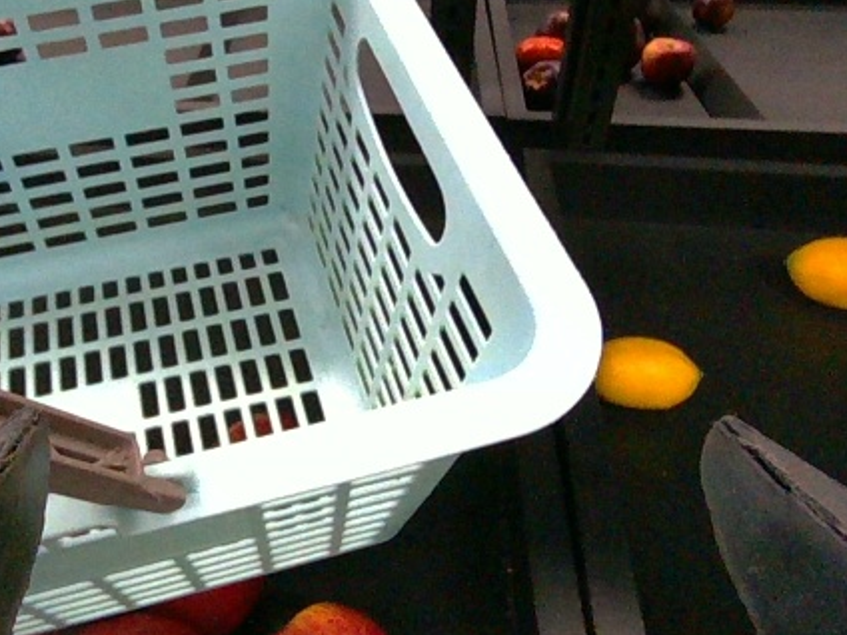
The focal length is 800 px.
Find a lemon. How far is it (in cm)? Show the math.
Location: (644, 372)
Edge pixels: (648, 338), (648, 408)
Size in the image = 408 - 338 = 70 px
True size ≈ 5.5 cm
Distance = focal length · true size / size in the image = 800 · 5.5 / 70 = 62.9 cm
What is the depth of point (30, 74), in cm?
39.2
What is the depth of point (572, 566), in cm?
46.1
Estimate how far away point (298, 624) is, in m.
0.426
